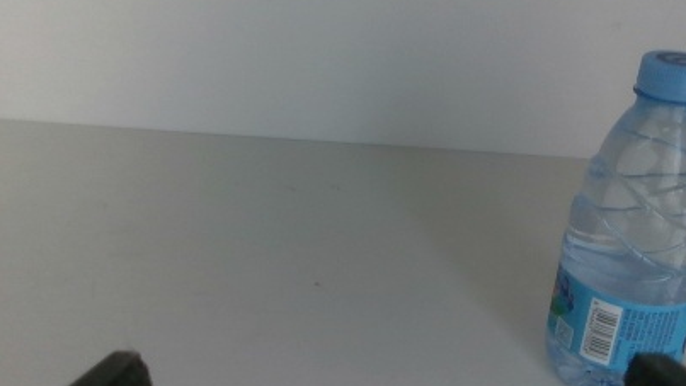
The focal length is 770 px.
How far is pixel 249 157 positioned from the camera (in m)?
0.61

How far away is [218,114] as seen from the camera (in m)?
0.64

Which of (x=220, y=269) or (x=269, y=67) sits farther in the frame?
(x=269, y=67)

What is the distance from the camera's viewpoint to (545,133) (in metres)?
0.64

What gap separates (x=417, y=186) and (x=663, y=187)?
27.0 cm

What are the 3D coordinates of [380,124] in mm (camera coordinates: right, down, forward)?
(31, -57, 642)

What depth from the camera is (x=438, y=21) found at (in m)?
0.59

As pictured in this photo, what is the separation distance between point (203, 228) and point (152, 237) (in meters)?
0.03

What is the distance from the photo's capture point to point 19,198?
1.724 feet

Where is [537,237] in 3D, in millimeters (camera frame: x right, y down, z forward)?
(132, 30, 523)

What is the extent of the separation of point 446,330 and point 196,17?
1.069 ft

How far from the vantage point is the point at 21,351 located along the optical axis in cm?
38.4

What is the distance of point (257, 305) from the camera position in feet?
1.41

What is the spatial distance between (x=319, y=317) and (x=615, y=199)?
0.564ft

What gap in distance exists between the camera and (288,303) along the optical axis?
435 millimetres

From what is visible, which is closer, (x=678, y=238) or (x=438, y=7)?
(x=678, y=238)

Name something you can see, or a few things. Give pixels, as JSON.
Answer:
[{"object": "upright water bottle", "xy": [642, 233]}]

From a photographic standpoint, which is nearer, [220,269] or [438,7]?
[220,269]
